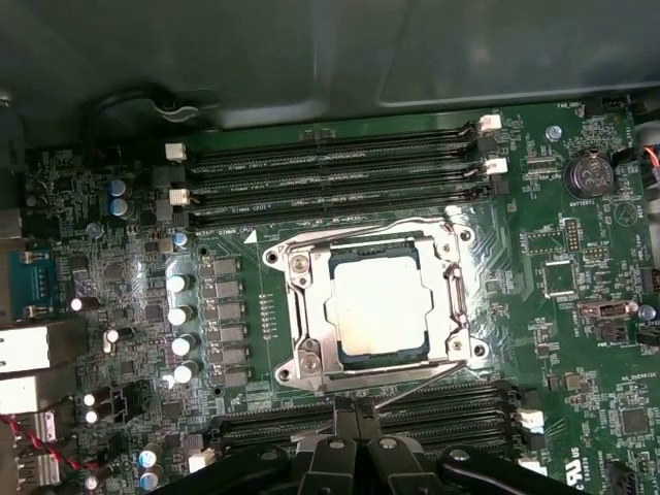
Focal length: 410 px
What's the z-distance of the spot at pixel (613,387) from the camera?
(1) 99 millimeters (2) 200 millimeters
2
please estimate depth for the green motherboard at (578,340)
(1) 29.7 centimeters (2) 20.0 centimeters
2
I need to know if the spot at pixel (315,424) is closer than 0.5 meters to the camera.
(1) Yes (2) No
1
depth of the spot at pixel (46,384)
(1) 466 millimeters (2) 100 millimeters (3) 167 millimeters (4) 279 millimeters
3
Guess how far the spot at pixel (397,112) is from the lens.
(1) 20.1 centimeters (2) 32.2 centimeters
1
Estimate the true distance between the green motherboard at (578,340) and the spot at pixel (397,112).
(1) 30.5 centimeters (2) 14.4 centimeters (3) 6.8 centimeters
2
